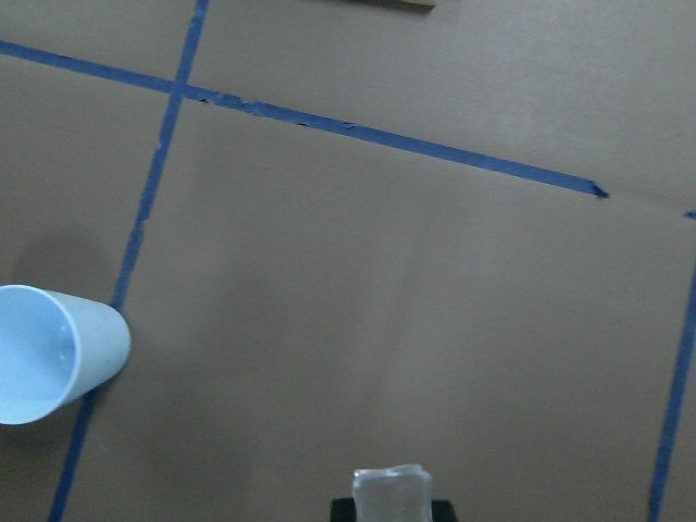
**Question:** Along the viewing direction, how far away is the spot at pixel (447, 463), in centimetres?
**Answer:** 34.7 centimetres

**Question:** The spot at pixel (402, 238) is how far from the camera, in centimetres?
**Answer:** 36.2 centimetres

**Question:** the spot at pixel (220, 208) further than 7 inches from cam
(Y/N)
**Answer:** Y

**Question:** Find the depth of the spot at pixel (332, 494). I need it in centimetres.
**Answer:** 34.9 centimetres

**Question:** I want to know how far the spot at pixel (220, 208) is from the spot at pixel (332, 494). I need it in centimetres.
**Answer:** 21.8 centimetres

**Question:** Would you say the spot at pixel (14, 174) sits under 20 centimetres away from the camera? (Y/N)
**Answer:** N

